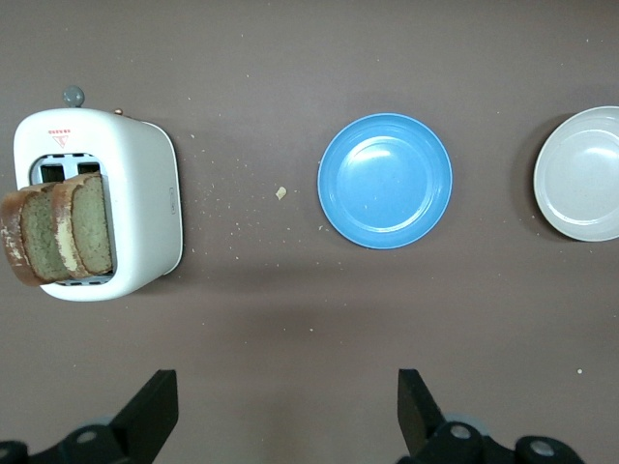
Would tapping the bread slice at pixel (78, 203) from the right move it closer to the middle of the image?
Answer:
no
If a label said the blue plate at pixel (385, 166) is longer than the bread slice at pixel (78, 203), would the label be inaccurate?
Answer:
no
